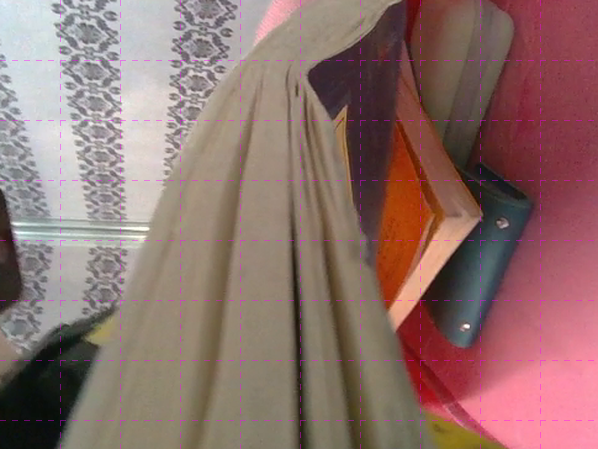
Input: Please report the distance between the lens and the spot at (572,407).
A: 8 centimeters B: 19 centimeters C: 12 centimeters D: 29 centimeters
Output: D
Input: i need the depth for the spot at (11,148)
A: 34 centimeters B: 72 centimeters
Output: B
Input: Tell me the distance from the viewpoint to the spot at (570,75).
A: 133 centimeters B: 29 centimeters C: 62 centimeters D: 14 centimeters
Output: B
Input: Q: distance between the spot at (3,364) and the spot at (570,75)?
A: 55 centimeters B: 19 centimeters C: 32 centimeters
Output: C
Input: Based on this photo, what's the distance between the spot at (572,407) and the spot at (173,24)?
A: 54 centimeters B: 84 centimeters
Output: A
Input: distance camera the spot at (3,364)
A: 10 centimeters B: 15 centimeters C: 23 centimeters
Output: B
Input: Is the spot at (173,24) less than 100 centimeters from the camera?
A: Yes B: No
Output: A
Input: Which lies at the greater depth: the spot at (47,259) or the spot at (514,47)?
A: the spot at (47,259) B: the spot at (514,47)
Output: A
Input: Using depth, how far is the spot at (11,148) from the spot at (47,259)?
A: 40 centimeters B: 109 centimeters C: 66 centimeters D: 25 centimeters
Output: D
